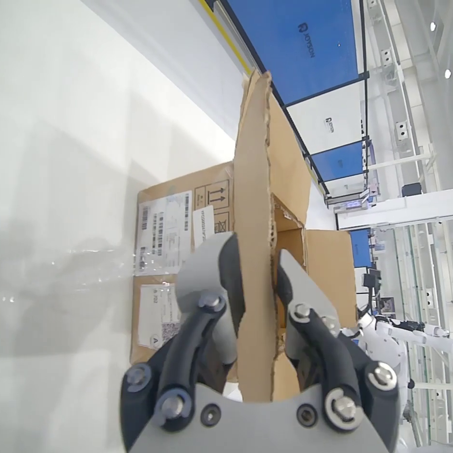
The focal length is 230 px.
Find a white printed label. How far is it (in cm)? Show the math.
Pixel: (164, 224)
Opposite edges: (162, 274), (164, 197)
Apparent span = √((164 − 162)² + (274 − 197)²) = 77 px
True span ≈ 9.5 cm
Depth = focal length × true span / apparent span = 230 × 9.5 / 77 = 28.4 cm
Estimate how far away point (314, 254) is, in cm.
50.9
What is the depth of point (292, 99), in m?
2.80
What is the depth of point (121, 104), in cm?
30.4
